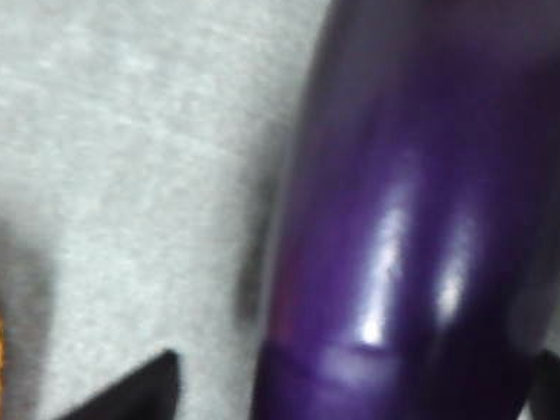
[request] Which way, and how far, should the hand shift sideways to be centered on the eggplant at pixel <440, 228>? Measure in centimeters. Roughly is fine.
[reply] Right: 1 cm
